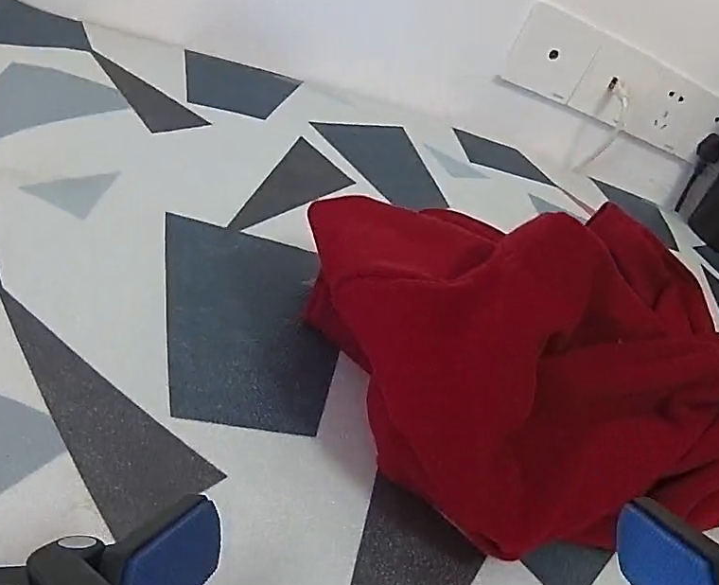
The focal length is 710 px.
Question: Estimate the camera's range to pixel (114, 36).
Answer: approximately 54.8cm

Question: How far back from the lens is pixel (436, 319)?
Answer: approximately 26.9cm

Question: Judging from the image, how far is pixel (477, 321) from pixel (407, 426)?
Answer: approximately 4.9cm

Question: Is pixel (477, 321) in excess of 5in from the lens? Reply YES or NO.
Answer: YES

